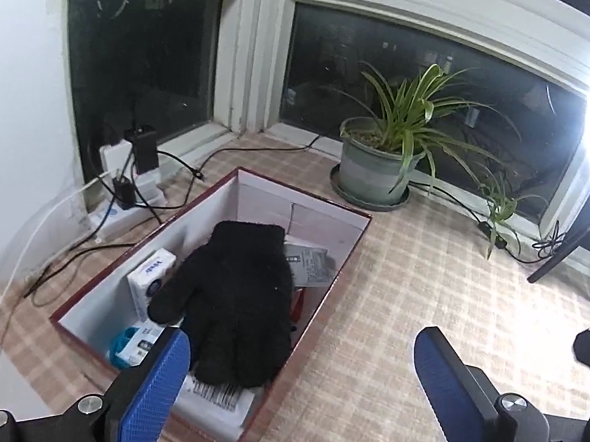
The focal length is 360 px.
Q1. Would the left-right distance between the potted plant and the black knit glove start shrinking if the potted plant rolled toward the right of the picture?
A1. no

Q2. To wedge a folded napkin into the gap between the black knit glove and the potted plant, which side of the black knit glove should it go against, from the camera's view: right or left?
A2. right

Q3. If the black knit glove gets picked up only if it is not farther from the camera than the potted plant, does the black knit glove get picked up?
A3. yes

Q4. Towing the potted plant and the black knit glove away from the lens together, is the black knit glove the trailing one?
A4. yes

